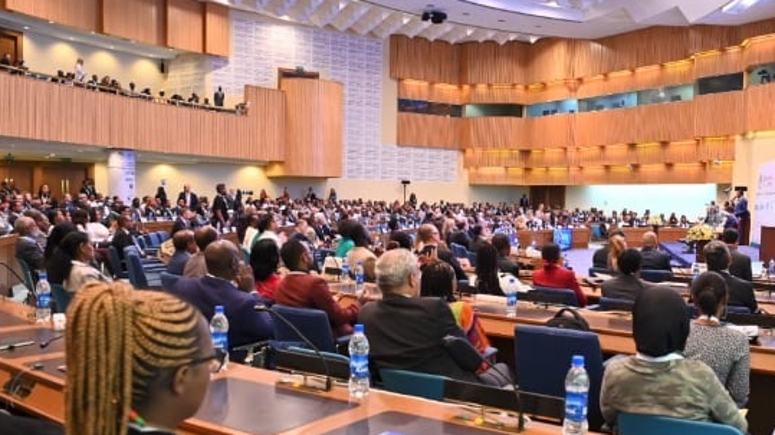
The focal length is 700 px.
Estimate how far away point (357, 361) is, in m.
2.591
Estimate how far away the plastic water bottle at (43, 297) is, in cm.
417.2
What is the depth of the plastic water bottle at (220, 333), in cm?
330.0
